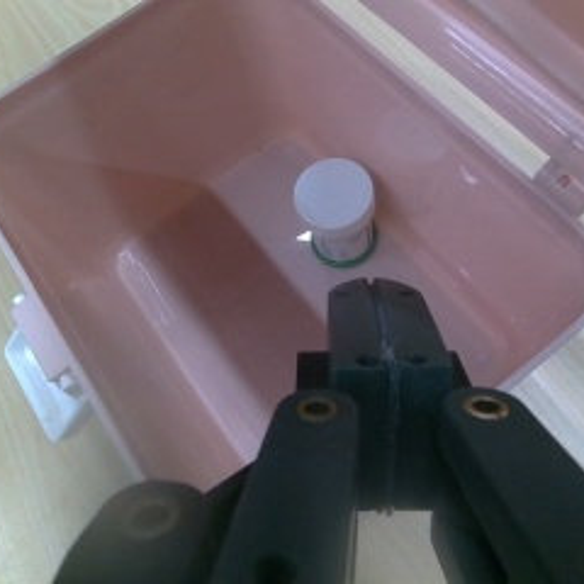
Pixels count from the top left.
Could a parallel gripper set to 90 millimeters close around the cap? (Y/N) Answer: Y
How far away does the cap sit from the point where this was shot? Answer: Its depth is about 262 millimeters.
